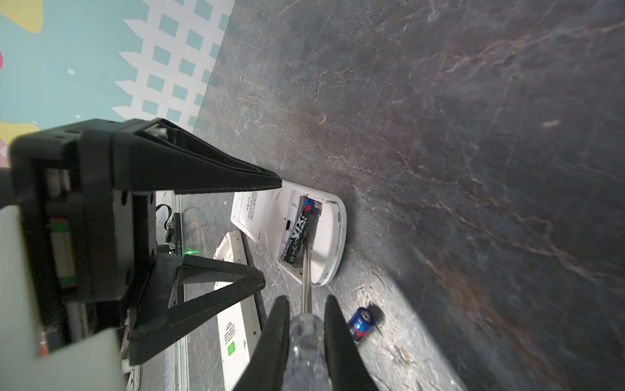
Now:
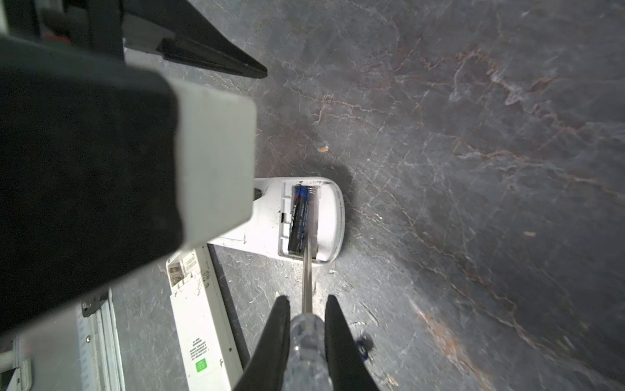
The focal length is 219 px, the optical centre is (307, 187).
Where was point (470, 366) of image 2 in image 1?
[501, 323]
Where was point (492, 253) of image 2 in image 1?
[504, 165]
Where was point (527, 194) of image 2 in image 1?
[536, 77]
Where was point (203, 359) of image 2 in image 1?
[233, 342]
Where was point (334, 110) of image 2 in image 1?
[328, 83]
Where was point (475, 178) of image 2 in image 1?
[468, 85]
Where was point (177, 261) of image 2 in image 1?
[221, 256]
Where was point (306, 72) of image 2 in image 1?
[306, 62]
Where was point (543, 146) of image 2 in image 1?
[545, 14]
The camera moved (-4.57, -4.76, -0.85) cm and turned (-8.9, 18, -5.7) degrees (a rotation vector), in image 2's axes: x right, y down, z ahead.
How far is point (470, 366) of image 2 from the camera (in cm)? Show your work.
Match in image 1: (501, 323)
Lens distortion: small, but non-square pixels can throw off triangulation
Estimated depth ≈ 11.0 cm
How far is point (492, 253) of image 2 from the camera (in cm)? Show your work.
Match in image 1: (504, 165)
Lens distortion: small
Without the rotation = (504, 165) rotated by (8.9, -18, 5.7) degrees = (409, 151)
Disparity in y = 151 - 253 = -102 px
Pixels from centre = 151 - 187 = -36 px
Depth = (focal length × move down - pixels from centre × move ahead) / disparity = (219 × (-4.76) - (-36) × (-0.85)) / (-102) = (-1042.44 - 30.6) / (-102) = -1073.04 / (-102) = 10.5 cm
